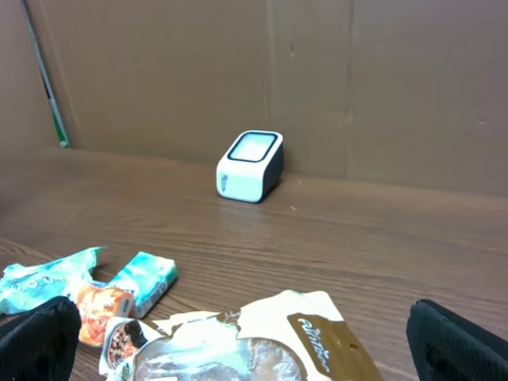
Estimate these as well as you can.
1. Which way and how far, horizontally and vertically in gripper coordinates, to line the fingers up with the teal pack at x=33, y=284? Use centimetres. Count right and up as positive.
-23.7, -18.2
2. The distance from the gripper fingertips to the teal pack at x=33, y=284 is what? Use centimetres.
37.5
